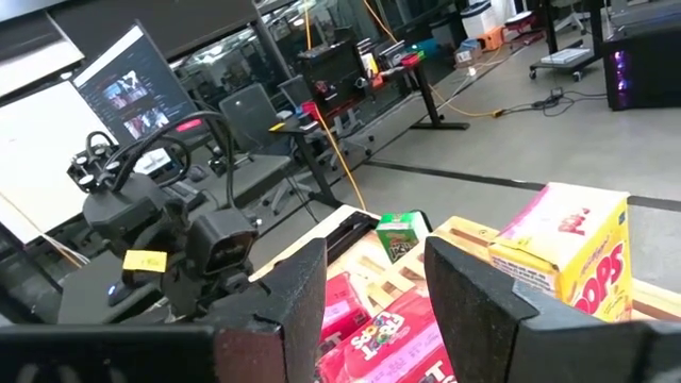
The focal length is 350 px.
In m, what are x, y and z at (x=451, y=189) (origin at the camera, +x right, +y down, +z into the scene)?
(0.741, -0.010, 2.432)

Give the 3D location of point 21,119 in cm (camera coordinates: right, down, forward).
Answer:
(-276.6, -60.9, 289.4)

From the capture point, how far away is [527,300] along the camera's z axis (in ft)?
0.21

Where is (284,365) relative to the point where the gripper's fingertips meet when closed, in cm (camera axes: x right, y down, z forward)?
(-2.1, 1.2, -5.0)

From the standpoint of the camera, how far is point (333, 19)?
4013 mm

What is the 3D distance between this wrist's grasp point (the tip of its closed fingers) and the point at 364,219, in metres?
0.72

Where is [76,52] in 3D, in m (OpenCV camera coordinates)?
(-2.714, -1.389, 3.404)

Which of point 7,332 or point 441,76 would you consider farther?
point 441,76

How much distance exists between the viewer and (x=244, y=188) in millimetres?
1101

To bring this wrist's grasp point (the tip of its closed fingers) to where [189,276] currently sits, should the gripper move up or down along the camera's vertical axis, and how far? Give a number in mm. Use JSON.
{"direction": "down", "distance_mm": 57}

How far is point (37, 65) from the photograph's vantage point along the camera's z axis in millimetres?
3322

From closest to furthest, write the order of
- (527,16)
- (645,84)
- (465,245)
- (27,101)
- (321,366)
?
(321,366) → (465,245) → (645,84) → (27,101) → (527,16)

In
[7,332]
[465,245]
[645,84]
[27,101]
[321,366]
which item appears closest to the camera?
[7,332]

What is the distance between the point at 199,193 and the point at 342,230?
1.728 feet

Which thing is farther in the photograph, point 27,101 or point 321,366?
point 27,101

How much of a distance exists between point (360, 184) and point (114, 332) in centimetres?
311.1

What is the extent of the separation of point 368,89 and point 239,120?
4.555 feet

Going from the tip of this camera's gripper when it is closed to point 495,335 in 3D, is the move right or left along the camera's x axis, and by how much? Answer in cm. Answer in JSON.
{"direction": "right", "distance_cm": 1.8}

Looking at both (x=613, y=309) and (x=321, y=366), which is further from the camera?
(x=613, y=309)

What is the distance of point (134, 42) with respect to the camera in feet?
3.24

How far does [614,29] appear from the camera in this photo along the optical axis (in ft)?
8.00

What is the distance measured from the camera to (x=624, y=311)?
0.734 ft

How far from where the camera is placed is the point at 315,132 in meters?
2.73

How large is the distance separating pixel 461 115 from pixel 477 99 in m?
0.36

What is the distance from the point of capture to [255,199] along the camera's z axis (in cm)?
111.7

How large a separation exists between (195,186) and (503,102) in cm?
308.0

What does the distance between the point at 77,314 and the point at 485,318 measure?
1.26 meters
